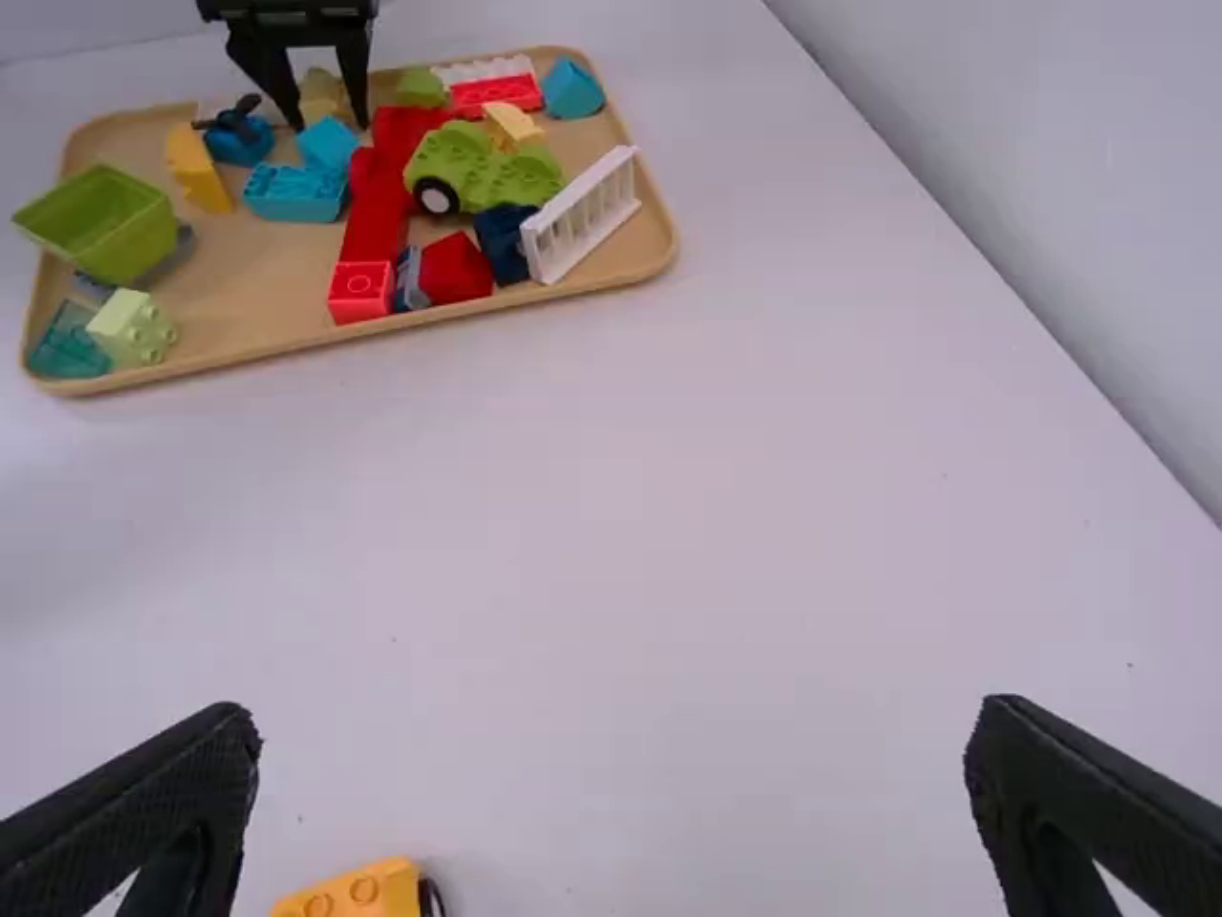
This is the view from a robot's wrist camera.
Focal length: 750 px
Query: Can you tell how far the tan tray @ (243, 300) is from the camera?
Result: 0.444 meters
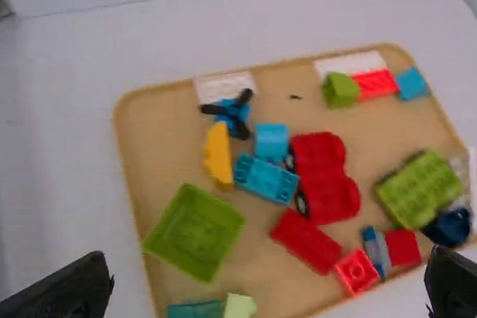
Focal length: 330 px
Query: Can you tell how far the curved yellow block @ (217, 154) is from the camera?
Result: 0.307 meters
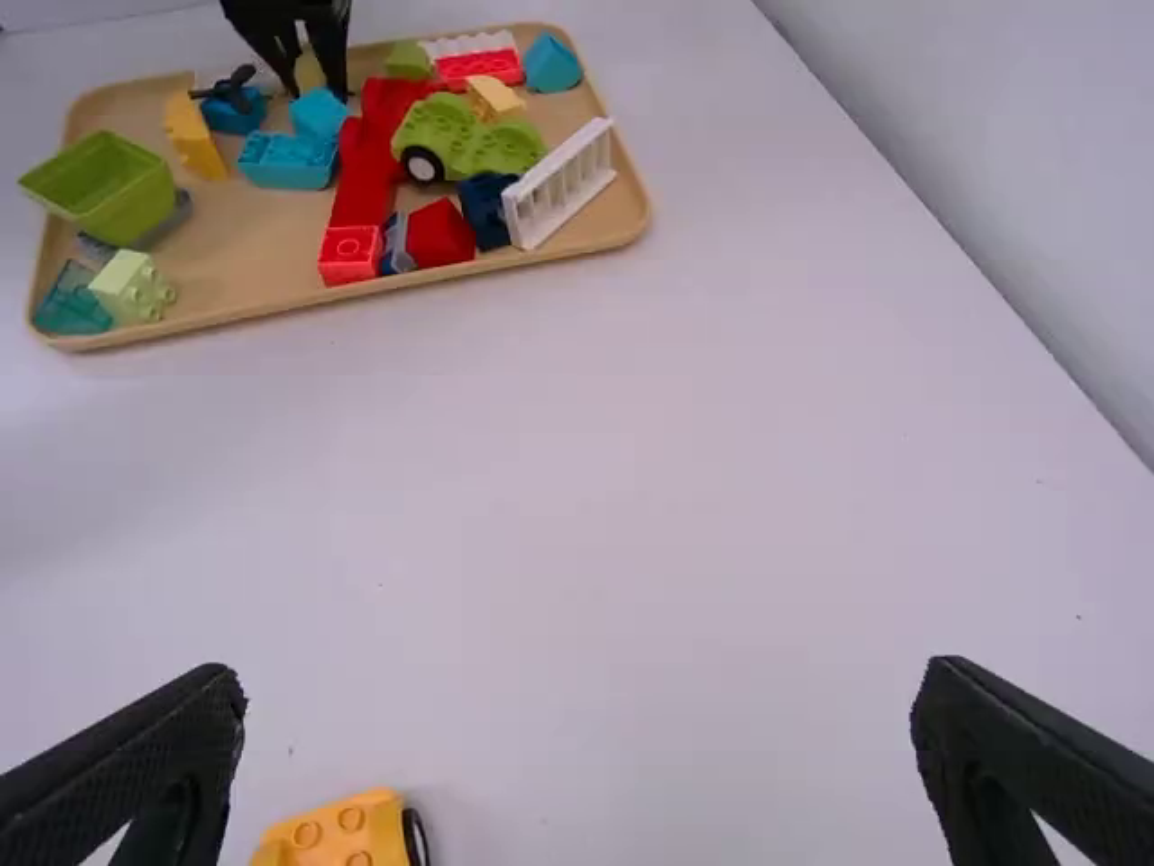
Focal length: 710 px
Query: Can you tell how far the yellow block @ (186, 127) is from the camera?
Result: 0.463 meters
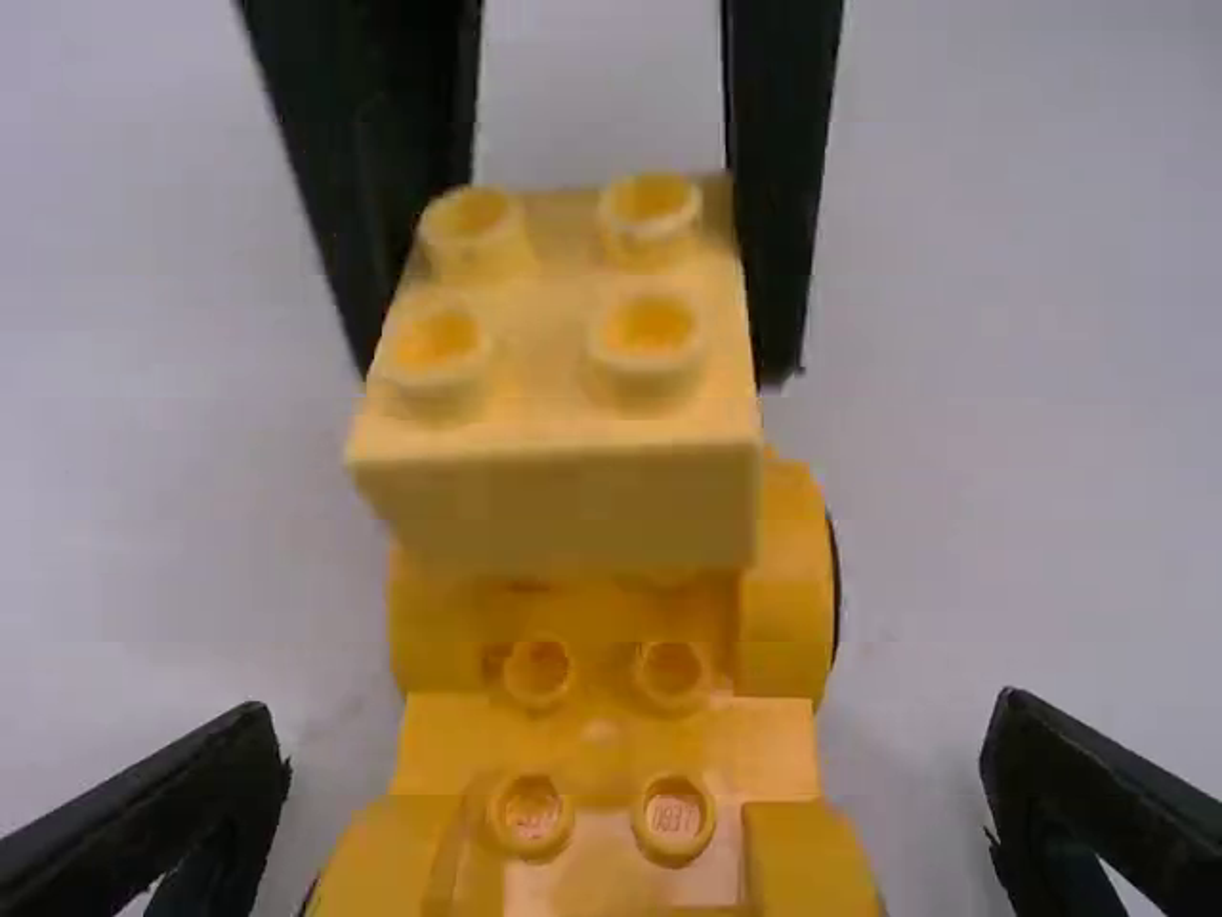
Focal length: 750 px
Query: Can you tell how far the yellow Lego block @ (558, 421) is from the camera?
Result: 0.055 meters
